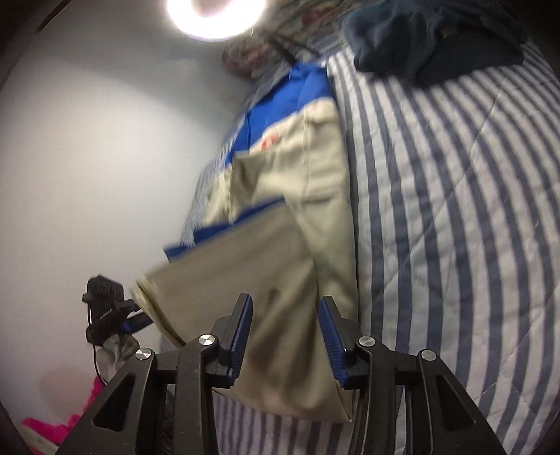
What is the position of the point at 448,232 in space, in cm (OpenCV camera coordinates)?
(11.6, -0.7, 11.8)

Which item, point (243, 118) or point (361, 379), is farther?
point (243, 118)

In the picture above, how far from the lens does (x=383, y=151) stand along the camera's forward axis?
184mm

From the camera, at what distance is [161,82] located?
61.6 cm

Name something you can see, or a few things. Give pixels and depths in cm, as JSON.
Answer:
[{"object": "bedspread", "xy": [455, 209], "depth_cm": 11.6}, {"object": "wall", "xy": [104, 157], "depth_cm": 47.5}]

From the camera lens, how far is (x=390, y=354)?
6.6 centimetres

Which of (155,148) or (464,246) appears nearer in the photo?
(464,246)

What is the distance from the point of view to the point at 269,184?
26.3cm

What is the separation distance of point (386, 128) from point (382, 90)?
0.08m

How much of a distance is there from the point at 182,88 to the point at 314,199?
906 mm

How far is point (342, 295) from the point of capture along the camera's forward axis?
0.15 metres

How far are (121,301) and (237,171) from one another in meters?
0.27

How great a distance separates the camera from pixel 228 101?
0.81 meters

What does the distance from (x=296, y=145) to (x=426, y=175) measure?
160 millimetres

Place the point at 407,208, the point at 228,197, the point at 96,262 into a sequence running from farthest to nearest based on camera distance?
1. the point at 96,262
2. the point at 228,197
3. the point at 407,208

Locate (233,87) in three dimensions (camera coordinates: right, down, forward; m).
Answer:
(-0.241, -0.769, 0.850)

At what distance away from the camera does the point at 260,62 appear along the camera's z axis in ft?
2.63

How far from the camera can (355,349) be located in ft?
0.24
